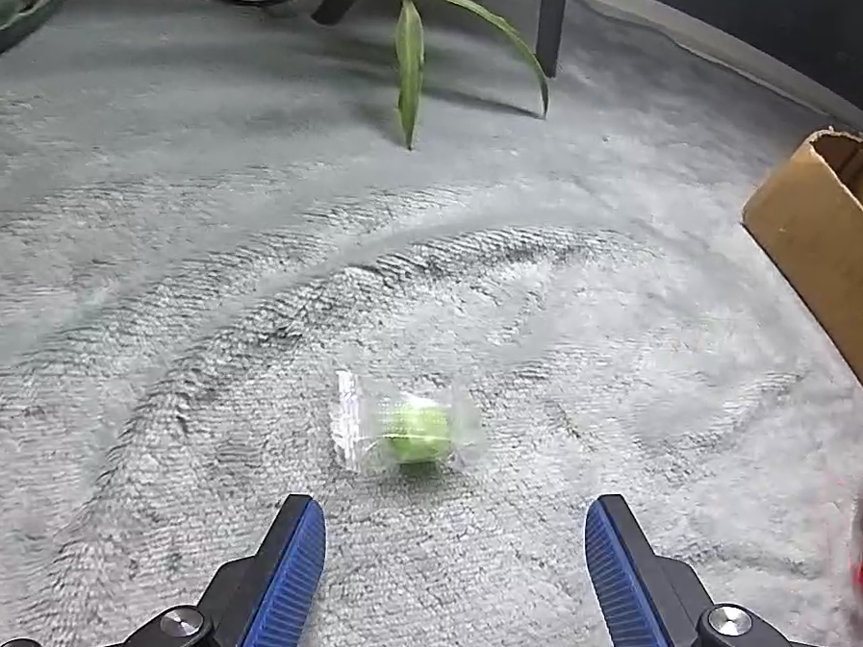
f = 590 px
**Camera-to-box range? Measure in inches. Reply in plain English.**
Its depth is about 9.0 inches.

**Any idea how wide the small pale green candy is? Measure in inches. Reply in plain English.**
Maybe 0.6 inches.

